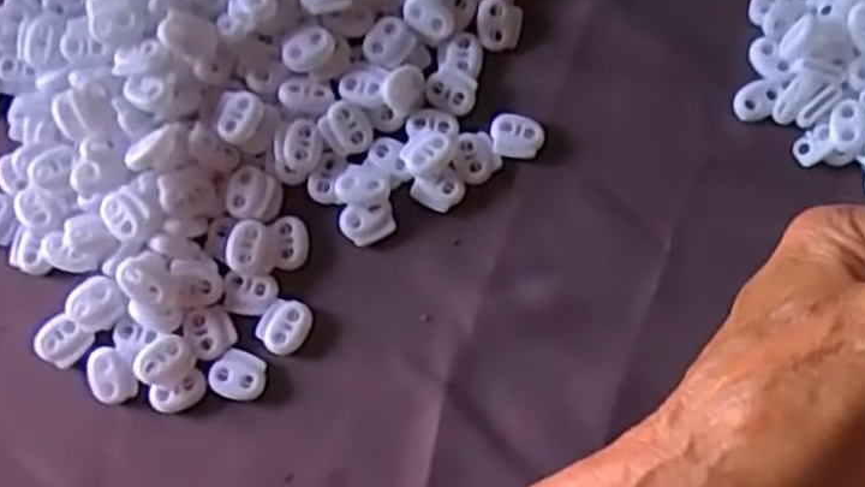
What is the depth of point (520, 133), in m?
0.386
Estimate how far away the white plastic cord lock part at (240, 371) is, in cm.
37.0
